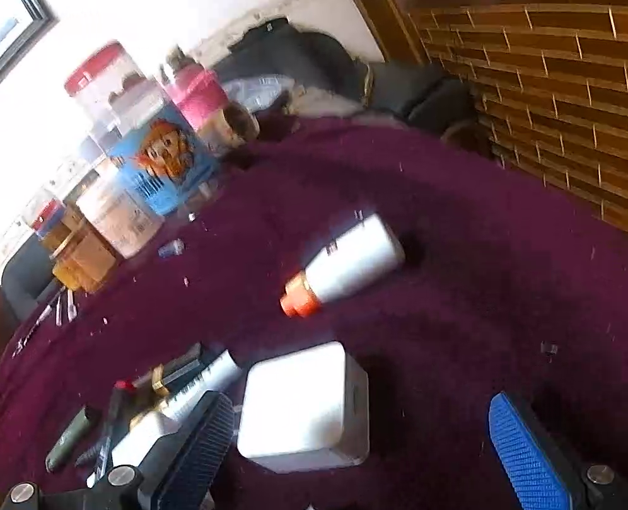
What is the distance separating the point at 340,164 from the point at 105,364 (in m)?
0.269

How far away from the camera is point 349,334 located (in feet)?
0.608

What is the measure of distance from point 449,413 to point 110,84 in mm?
436

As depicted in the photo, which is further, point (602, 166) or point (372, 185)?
point (602, 166)

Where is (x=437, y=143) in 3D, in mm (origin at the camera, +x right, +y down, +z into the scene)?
(79, -75, 240)

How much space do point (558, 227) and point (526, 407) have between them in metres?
0.101

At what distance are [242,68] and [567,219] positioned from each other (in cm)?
148.4

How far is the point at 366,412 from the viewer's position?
0.474 ft

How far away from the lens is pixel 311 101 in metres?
0.516

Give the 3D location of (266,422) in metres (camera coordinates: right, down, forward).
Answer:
(-0.020, 0.066, 0.145)

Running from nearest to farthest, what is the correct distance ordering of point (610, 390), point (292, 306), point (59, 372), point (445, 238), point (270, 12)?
point (610, 390) < point (445, 238) < point (292, 306) < point (59, 372) < point (270, 12)

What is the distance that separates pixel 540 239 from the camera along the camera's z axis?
0.497 feet

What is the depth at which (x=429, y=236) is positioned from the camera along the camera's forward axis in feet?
0.633

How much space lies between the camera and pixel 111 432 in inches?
7.38

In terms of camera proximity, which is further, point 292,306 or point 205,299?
point 205,299

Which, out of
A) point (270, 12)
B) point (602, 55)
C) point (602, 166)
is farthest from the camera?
point (270, 12)

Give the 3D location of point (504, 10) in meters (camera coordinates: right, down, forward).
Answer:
(0.378, -0.532, 0.631)

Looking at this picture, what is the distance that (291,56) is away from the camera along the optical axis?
4.405 ft

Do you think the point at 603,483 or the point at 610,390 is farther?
the point at 610,390

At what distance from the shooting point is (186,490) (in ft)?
0.246

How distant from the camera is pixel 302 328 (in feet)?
0.676

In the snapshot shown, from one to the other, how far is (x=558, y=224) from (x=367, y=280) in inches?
3.85

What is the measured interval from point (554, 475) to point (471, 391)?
0.071 m
